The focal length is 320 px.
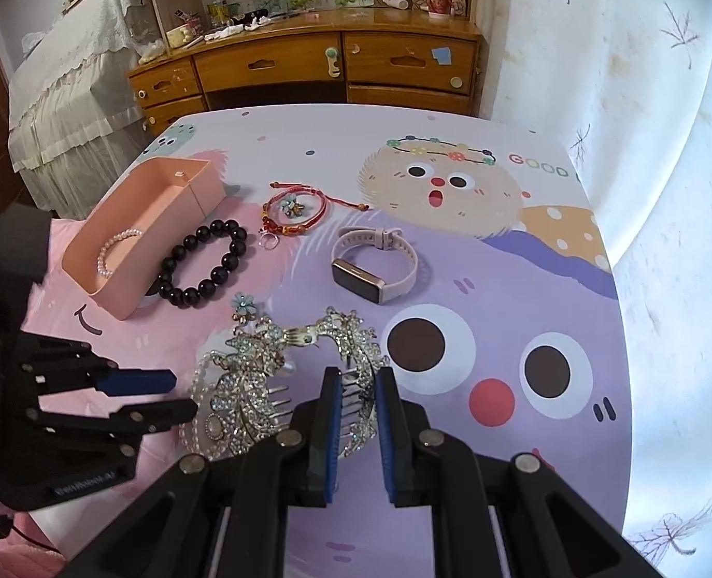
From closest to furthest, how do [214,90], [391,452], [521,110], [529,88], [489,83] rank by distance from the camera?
[391,452] < [529,88] < [521,110] < [489,83] < [214,90]

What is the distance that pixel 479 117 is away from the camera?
639 millimetres

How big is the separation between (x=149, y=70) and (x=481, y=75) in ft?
3.51

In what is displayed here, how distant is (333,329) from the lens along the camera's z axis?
5.54 inches

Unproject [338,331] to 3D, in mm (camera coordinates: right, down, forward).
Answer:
(-8, 19, 140)

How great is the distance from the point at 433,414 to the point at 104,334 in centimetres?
30.0

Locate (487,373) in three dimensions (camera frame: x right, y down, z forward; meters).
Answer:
(0.090, 0.058, 0.199)

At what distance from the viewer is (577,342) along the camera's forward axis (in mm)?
204

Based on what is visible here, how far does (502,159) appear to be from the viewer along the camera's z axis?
33.3 centimetres

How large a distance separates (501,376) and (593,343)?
0.306ft

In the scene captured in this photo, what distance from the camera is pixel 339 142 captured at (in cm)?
36.2

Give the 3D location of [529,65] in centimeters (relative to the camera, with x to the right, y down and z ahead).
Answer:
(25.6, -33.3, 33.0)

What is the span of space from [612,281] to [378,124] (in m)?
0.34

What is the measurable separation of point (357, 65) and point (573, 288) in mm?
771

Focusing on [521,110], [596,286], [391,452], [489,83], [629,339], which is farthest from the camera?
[489,83]

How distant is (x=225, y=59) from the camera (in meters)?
0.71

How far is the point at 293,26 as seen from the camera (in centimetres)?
63.5

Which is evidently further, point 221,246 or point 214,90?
point 214,90

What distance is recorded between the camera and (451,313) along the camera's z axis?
8.94 inches

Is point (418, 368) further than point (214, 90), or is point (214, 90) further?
point (214, 90)

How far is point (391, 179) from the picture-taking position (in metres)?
0.31

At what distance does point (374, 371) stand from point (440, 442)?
0.186ft

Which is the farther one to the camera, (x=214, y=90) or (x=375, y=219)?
(x=214, y=90)
